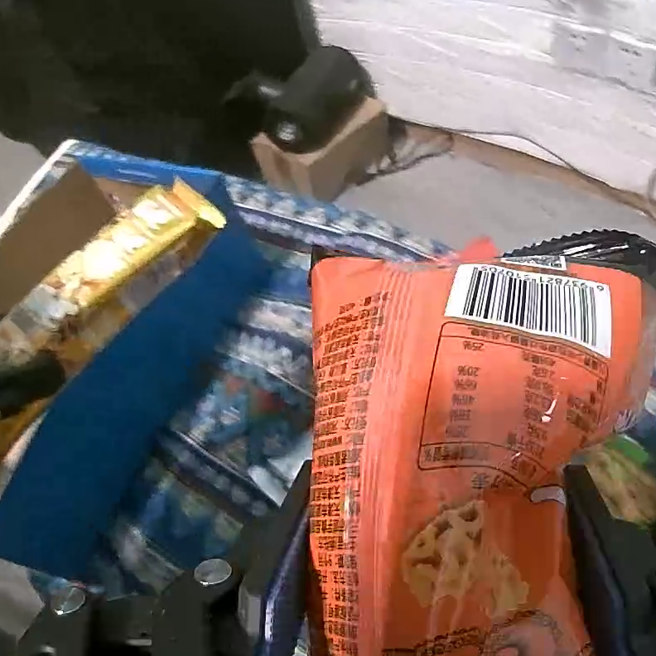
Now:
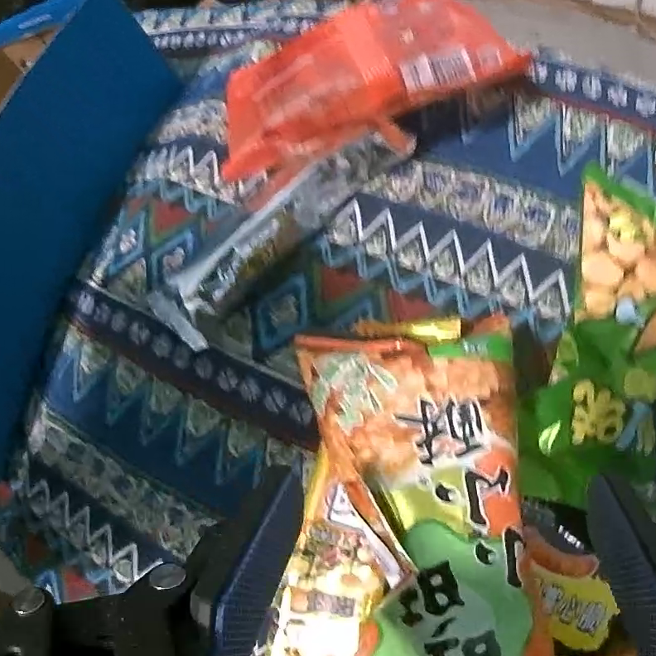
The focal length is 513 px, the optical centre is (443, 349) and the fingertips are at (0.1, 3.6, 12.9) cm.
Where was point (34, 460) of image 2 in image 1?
[127, 575]
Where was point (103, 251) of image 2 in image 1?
[199, 414]
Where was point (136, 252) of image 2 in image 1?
[238, 428]
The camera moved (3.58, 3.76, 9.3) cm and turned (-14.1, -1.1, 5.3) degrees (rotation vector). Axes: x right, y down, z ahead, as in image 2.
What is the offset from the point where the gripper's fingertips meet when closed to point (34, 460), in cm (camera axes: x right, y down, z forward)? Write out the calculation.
Same point in image 1: (127, 575)
Lens distortion: too large to triangulate
Estimated depth ≈ 21.7 cm
Right of the camera ≈ -23.3 cm
Down from the camera ≈ 6.3 cm
Offset = (right, down, depth) − fingertips = (-23.3, 6.3, 21.7) − (0.1, 3.6, 12.9) = (-23.4, 2.7, 8.8) cm
Would closing now pinch that exact spot? no
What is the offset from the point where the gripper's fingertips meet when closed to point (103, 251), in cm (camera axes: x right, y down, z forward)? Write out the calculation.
Same point in image 1: (199, 414)
Lens distortion: too large to triangulate
Estimated depth ≈ 26.0 cm
Right of the camera ≈ -20.9 cm
Down from the camera ≈ -6.0 cm
Offset = (right, down, depth) − fingertips = (-20.9, -6.0, 26.0) − (0.1, 3.6, 12.9) = (-21.0, -9.6, 13.1) cm
Would closing now pinch that exact spot? no
